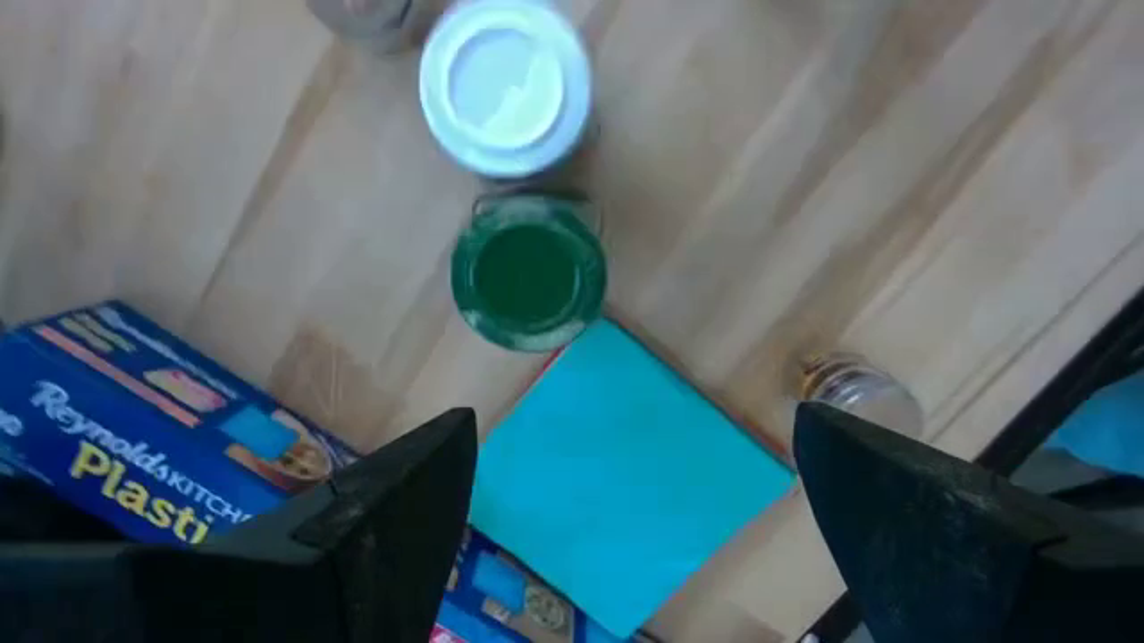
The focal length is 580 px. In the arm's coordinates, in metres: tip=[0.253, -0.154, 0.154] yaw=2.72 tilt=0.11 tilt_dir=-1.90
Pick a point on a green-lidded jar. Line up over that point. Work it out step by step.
Green-lidded jar: pixel (529, 267)
Where the gripper would land: (602, 282)
Error right in the image ~ -0.024 m
Error up in the image ~ 0.022 m
Image right, in the arm's axes = (cos(yaw), sin(yaw)) = (cos(2.72), sin(2.72)) = (-0.912, 0.409)
Image up, in the arm's axes = (-sin(yaw), cos(yaw)) = (-0.409, -0.912)
Move = error right * image right + error up * image up = -0.024 * (-0.912, 0.409) + 0.022 * (-0.409, -0.912) = (0.013, -0.030) m
New position = tip + move = (0.253, -0.154) + (0.013, -0.030) = (0.266, -0.184) m
Distance to move = sqrt(0.013**2 + (-0.030)**2) = 0.033 m
Already lined up (within 0.02 m)? 0.033 >= 0.02, so no
